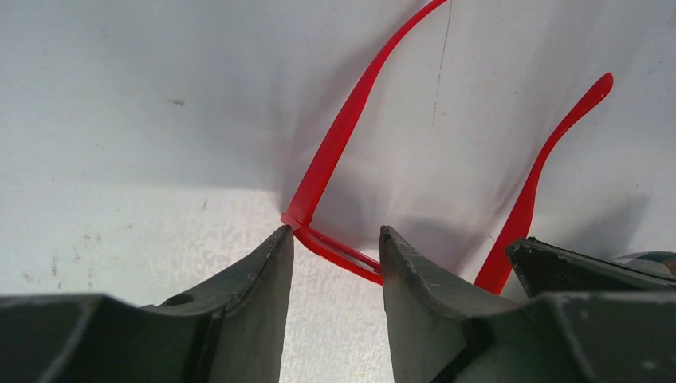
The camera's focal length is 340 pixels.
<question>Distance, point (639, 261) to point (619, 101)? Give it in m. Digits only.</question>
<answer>0.125</answer>
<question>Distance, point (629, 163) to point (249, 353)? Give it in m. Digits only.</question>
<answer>0.303</answer>
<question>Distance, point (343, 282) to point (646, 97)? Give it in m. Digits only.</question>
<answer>0.239</answer>
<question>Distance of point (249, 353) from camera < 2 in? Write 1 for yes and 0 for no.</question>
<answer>0</answer>
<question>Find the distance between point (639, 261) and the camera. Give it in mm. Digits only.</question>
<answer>257</answer>
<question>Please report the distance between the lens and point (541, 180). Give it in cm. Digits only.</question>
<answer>22.8</answer>
